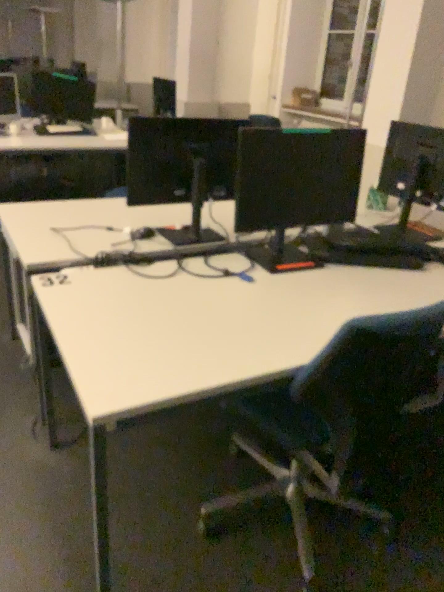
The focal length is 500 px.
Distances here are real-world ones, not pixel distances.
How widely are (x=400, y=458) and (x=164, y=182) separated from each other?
1.48 m

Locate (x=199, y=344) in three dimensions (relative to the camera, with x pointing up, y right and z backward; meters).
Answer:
(-0.15, -0.06, -1.38)

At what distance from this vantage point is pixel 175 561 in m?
1.58

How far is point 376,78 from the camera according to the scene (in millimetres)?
3445

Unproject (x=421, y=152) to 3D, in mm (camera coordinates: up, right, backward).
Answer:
(644, 939, -2352)

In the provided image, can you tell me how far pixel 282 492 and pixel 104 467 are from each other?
0.66 meters

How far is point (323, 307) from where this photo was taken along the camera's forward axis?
164 cm

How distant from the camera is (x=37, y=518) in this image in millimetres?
1687

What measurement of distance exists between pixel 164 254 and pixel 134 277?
0.82 ft

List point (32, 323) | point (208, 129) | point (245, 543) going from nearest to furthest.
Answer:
point (245, 543)
point (32, 323)
point (208, 129)

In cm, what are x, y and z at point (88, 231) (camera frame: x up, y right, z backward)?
(25, -57, -216)

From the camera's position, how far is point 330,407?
134 centimetres

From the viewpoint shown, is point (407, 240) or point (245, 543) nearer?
point (245, 543)

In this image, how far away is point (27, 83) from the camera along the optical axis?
13.9 ft

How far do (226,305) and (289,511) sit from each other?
30.5 inches

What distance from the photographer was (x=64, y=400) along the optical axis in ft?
6.36

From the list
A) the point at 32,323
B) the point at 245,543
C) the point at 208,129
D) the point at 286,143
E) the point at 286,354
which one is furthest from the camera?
the point at 208,129

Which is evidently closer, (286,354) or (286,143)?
(286,354)

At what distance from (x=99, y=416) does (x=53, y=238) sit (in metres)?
1.16

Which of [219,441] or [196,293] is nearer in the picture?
[196,293]

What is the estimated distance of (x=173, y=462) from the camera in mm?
1961

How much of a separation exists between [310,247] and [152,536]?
1256 millimetres

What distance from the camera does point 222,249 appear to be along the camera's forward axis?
6.82ft
